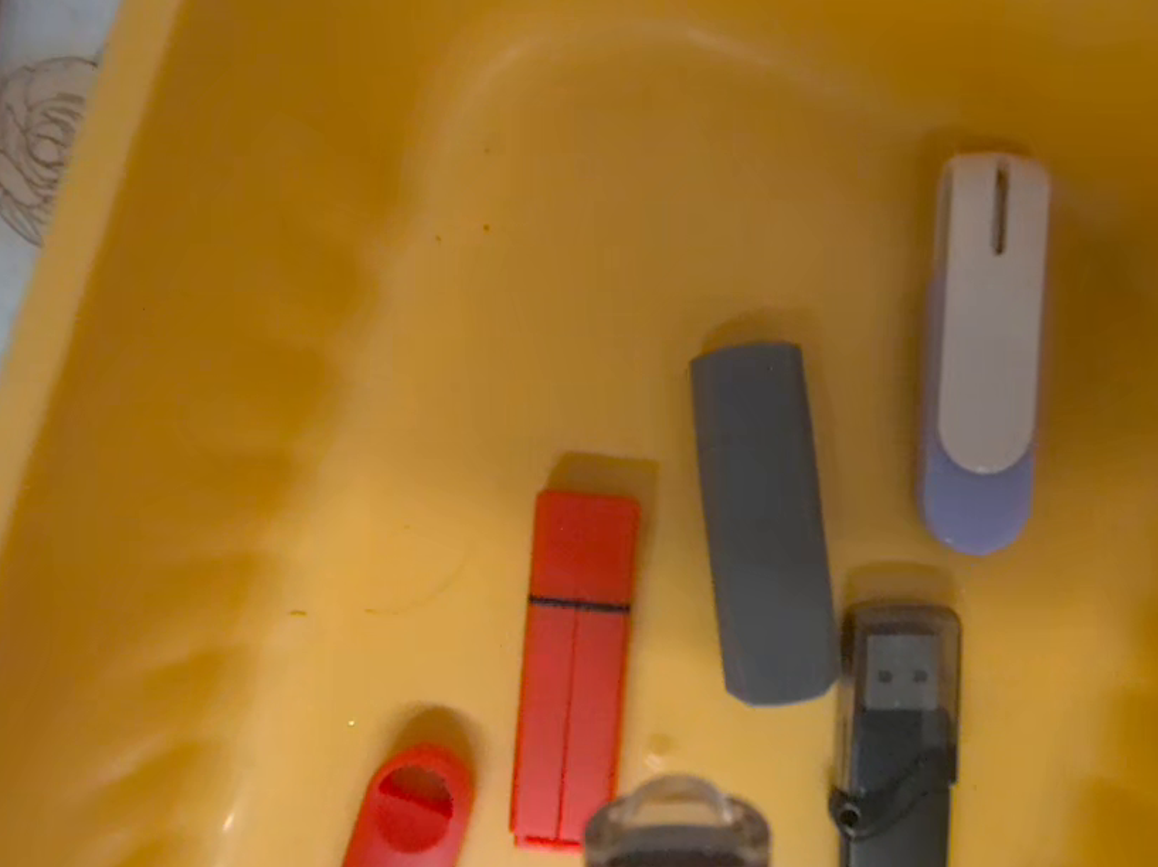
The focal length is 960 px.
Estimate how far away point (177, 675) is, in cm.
14.5
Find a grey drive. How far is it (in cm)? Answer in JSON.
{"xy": [763, 529], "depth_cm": 15.6}
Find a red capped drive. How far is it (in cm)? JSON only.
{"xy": [574, 673], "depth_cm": 15.7}
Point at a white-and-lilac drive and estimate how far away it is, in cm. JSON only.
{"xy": [980, 347], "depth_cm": 15.1}
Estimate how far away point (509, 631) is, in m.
0.16
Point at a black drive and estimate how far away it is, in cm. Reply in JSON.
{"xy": [893, 774], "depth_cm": 15.9}
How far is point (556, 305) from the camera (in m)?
0.16
